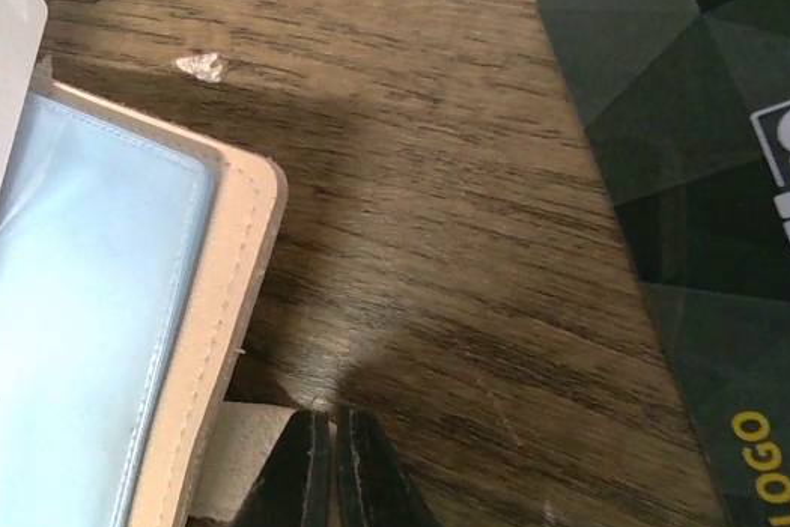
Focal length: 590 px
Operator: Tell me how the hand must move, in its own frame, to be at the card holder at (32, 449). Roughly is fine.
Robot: 5 centimetres to the left, 1 centimetre down and 0 centimetres forward.
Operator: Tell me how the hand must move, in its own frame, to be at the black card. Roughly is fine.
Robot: 5 centimetres to the right, 6 centimetres up and 1 centimetre forward.
